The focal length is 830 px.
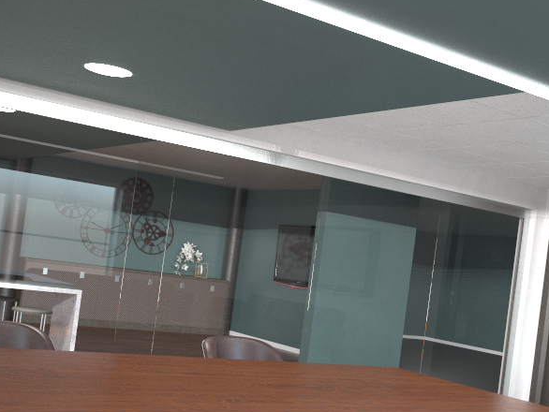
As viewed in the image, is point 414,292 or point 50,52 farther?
point 414,292

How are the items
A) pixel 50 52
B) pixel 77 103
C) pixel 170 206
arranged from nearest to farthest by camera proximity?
pixel 50 52
pixel 77 103
pixel 170 206

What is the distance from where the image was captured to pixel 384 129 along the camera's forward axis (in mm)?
5970

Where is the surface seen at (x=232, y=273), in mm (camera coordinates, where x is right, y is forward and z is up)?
(-306, 6156, -503)

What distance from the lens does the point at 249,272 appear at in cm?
623

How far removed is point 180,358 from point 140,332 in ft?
8.33

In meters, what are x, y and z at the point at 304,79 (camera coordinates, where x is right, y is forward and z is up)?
(0.15, 4.06, 0.61)

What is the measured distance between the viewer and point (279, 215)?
6366 mm

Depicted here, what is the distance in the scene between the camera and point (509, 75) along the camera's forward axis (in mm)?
3414

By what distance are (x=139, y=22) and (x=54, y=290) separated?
2.52 meters

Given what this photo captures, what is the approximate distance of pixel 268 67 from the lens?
393 cm

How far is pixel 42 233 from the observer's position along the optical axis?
543 centimetres

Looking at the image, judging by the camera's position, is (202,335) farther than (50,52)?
Yes

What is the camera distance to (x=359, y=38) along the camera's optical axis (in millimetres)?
3244

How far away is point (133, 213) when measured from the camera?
5.75 metres

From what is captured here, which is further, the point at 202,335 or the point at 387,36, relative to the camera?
the point at 202,335

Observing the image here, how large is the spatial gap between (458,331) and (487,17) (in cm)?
503

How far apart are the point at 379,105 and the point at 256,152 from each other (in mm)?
1967

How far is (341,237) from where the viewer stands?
21.9 ft

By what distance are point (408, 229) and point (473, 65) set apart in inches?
151

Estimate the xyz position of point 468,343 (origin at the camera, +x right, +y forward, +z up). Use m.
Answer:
(1.78, 7.45, -1.25)

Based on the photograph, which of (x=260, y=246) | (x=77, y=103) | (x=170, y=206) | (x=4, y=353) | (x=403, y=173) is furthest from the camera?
(x=403, y=173)

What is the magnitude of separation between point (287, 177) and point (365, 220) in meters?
0.84
